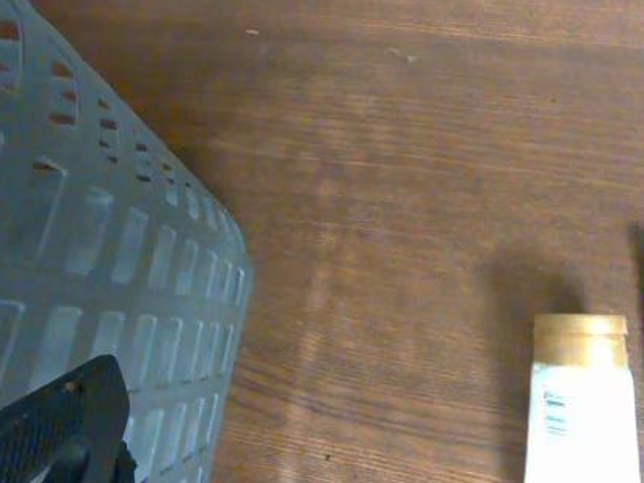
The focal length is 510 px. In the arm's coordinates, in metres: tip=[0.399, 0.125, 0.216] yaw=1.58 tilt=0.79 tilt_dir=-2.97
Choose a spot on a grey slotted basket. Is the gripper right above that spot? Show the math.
Grey slotted basket: at (65, 257)
Going straight down, the gripper lands at: (441, 374)
Error right in the picture ≈ -0.100 m
Error up in the picture ≈ 0.031 m
Picture right, in the arm's axes = (cos(yaw), sin(yaw)) = (cos(1.58), sin(1.58)) = (-0.009, 1.000)
Picture up, in the arm's axes = (-sin(yaw), cos(yaw)) = (-1.000, -0.009)
Move = error right × picture right + error up × picture up = -0.100 × (-0.009, 1.000) + 0.031 × (-1.000, -0.009) = (-0.030, -0.100) m
New position = tip + move = (0.399, 0.125) + (-0.030, -0.100) = (0.369, 0.025) m
Distance to move = √((-0.030)² + (-0.100)²) = 0.104 m
Lined up (within 0.02 m)? 0.104 ≥ 0.02, so no
